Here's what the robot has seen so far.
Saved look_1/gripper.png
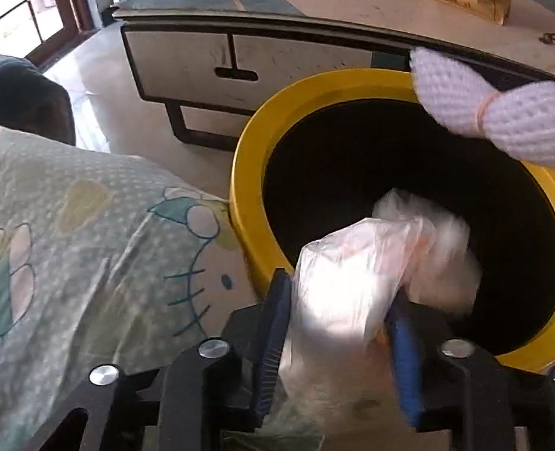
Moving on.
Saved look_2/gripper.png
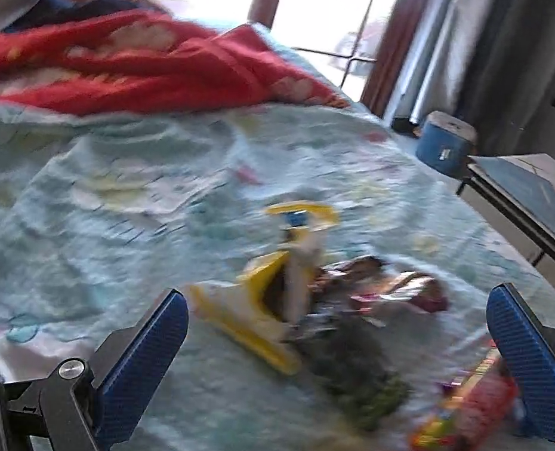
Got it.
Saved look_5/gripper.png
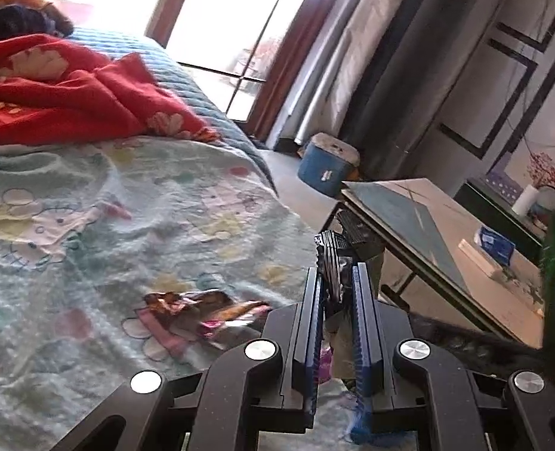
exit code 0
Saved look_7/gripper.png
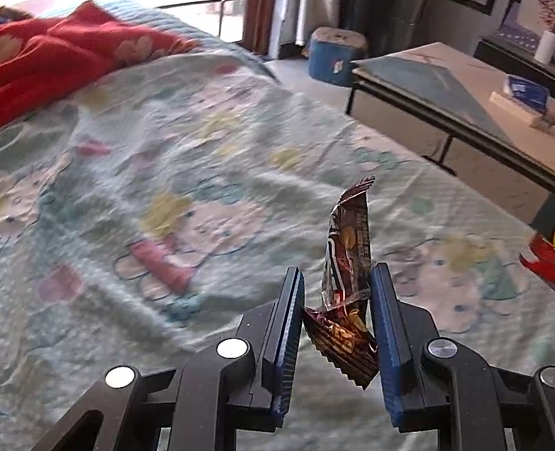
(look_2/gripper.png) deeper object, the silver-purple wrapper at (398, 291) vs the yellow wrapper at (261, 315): The silver-purple wrapper
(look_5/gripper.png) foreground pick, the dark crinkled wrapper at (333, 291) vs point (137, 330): The dark crinkled wrapper at (333, 291)
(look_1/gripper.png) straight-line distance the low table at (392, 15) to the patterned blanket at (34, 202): 64.9 centimeters
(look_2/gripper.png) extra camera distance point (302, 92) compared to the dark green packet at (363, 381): 28.0 centimeters
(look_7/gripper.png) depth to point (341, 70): 171.9 centimeters
